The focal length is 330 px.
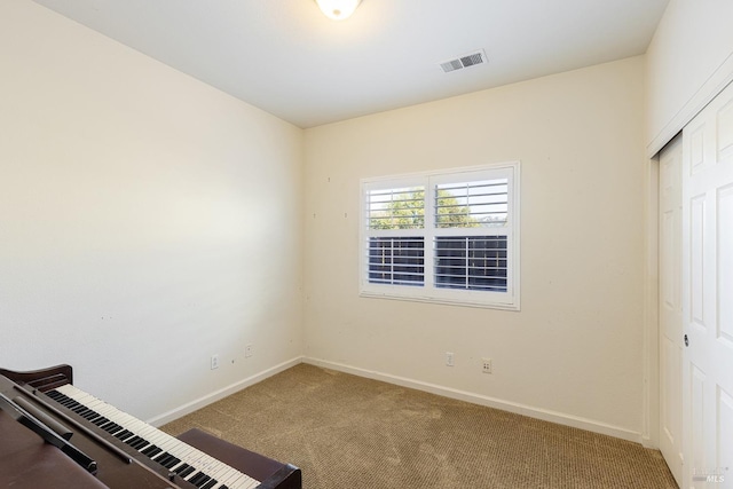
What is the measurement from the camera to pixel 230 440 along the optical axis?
2.36 m

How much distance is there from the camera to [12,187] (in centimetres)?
187

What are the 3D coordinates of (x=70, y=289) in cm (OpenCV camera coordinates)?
(-189, 29, 209)

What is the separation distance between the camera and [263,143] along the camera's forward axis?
3463 millimetres

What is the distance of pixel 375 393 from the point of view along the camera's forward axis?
10.2ft

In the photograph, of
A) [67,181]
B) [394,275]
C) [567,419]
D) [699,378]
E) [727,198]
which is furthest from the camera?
[394,275]

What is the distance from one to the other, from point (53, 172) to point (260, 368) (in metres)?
2.38

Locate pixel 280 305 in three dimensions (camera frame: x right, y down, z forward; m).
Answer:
(-0.97, 0.68, 3.66)

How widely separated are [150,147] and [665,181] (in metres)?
3.66

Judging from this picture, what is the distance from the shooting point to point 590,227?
8.25ft

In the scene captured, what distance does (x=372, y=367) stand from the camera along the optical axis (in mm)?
3477

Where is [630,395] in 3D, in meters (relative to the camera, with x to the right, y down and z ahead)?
(1.92, 1.10, 2.38)

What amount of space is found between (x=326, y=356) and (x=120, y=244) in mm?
2335

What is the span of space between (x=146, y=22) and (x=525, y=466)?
3727mm

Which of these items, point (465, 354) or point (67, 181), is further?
point (465, 354)

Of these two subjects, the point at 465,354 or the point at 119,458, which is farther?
the point at 465,354

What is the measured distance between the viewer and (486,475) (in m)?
1.98

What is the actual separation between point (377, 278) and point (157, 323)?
2021 millimetres

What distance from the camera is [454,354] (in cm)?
304

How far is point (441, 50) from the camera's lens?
7.71 ft

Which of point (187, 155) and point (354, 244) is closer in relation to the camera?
point (187, 155)

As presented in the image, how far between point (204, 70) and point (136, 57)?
452 millimetres

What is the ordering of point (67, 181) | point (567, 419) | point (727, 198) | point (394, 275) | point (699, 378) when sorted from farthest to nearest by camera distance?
point (394, 275), point (567, 419), point (67, 181), point (699, 378), point (727, 198)
